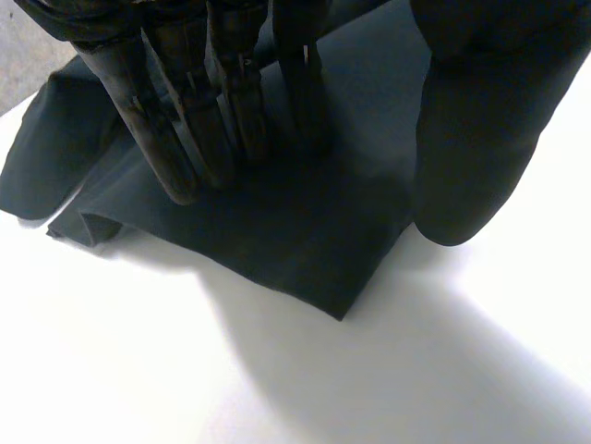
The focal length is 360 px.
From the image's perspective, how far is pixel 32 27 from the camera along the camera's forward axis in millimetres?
590

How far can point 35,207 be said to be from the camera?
251 millimetres

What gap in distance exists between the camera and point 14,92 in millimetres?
612

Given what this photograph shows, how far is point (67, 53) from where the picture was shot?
2.061ft

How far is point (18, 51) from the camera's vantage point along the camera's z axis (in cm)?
59.2

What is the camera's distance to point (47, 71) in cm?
62.4
